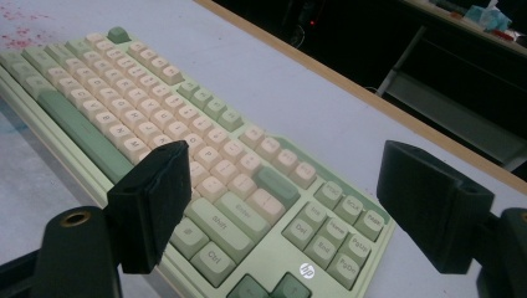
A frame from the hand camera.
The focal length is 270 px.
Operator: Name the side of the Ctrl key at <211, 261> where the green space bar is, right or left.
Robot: left
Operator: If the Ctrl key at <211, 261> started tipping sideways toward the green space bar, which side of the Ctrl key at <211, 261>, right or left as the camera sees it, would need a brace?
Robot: left
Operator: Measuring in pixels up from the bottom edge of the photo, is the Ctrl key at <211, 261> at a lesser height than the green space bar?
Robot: yes
